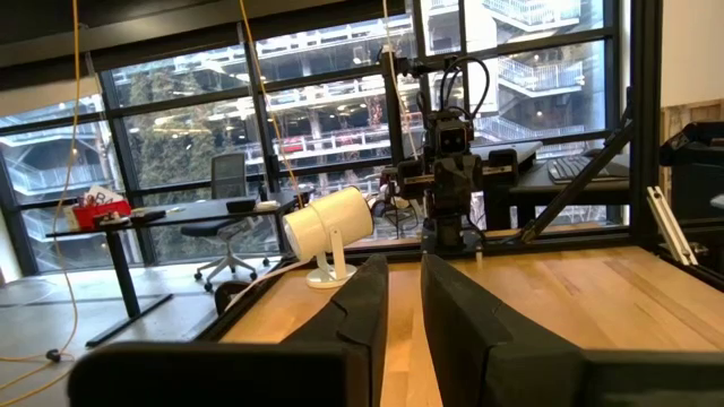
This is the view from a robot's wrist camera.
Q: depth from camera for the surface at 355,77
Round it.
A: I'd say 2.71m.
Q: If I'm looking through this camera, how far away is the surface at 20,45? Round it.
A: 2.69m from the camera.
Q: i need the depth for the surface at 346,232
Round it.
A: Looks like 0.72m.
Q: Not the pixel distance, the real one: how far is the surface at 699,344 from the surface at 617,252? Round it.
A: That's roughly 0.28m.
